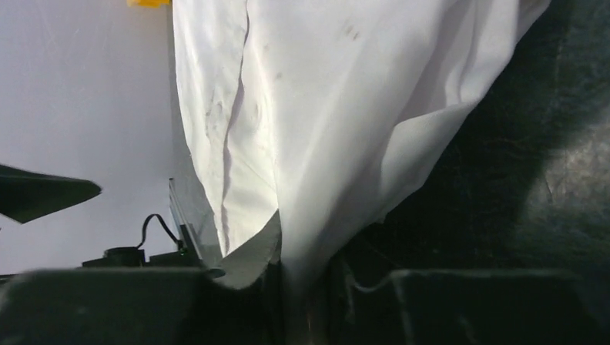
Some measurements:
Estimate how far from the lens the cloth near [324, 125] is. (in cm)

9.5

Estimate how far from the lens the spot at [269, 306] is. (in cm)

6.6

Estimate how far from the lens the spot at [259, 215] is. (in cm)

16.6

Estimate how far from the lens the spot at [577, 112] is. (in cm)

7.1

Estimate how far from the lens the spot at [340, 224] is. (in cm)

9.5

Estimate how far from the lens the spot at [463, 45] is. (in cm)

7.6

